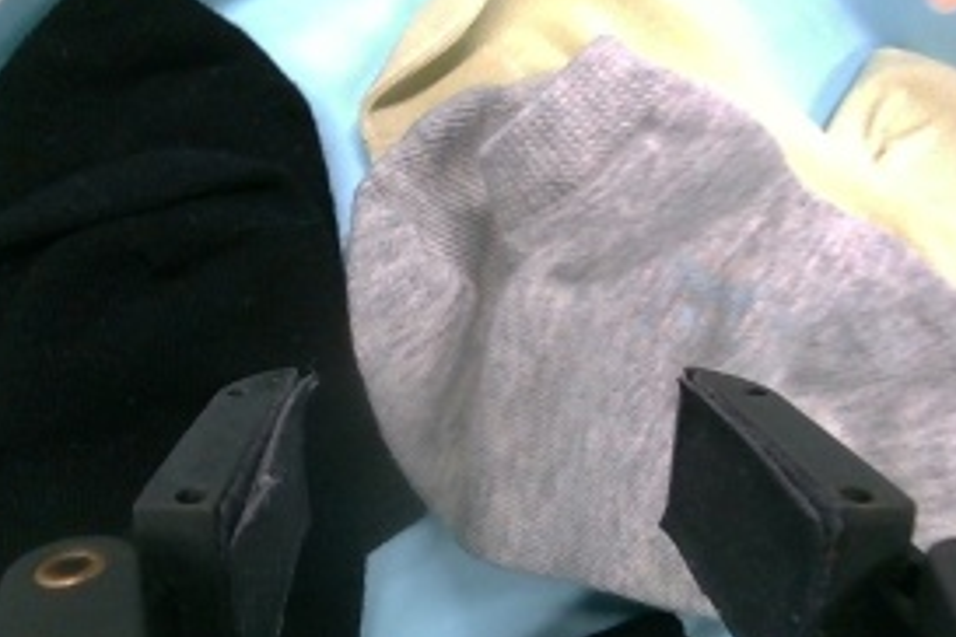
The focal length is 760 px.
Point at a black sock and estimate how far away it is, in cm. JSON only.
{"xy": [5, 362], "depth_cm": 11.7}
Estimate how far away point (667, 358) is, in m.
0.130
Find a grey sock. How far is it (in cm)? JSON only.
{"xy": [653, 327], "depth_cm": 12.8}
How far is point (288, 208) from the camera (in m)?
0.131
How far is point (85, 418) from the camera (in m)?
0.120
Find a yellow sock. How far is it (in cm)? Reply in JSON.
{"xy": [901, 131], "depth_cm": 16.2}
